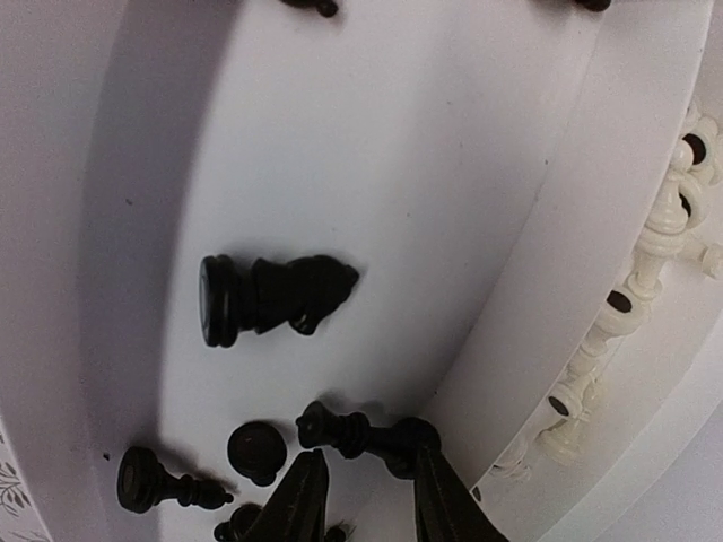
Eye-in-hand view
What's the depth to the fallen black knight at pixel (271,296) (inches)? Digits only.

2.8

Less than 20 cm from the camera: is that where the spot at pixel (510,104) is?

yes

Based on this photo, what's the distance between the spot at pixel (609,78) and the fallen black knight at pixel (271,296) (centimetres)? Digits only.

8.8

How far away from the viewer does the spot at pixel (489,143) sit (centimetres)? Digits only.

7.8

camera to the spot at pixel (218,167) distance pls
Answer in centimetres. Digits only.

6.7

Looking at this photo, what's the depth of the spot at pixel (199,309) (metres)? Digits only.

0.078

